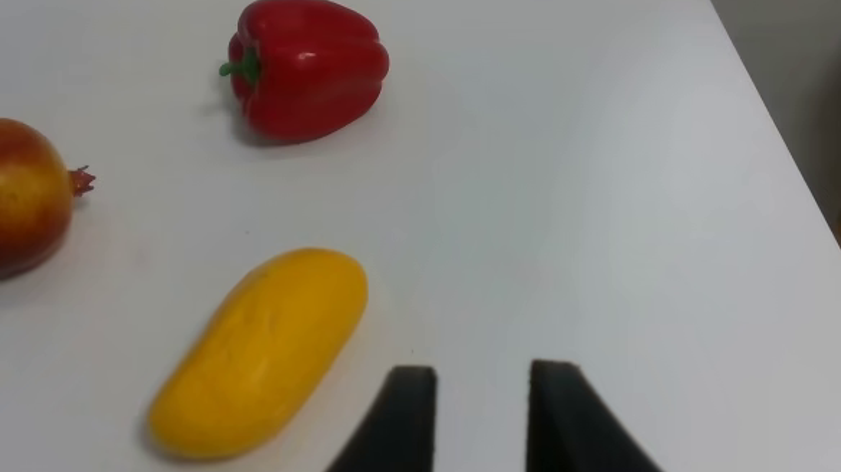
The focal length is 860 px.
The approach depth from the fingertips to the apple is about 302 millimetres.
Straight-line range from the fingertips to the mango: 281 millimetres.
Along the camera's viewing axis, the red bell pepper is 485 millimetres out.
